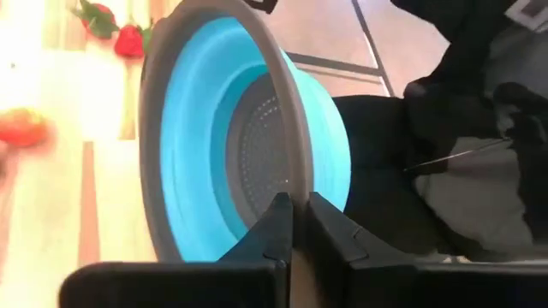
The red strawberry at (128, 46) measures 1.1 inches across.
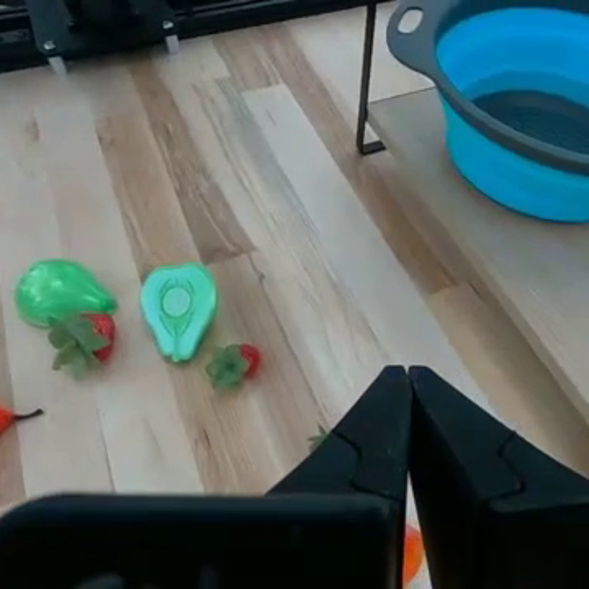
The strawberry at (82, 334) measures 1.3 inches across.
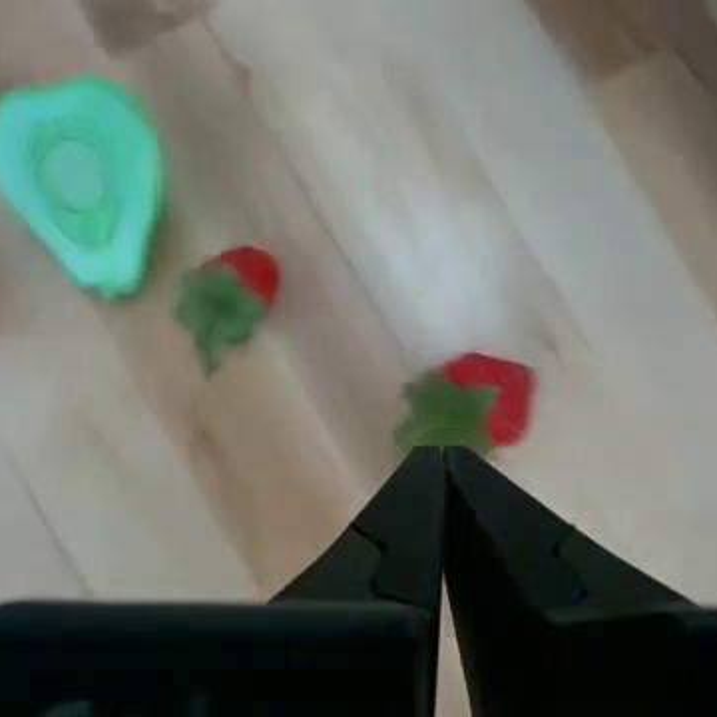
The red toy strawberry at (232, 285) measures 0.9 inches across.
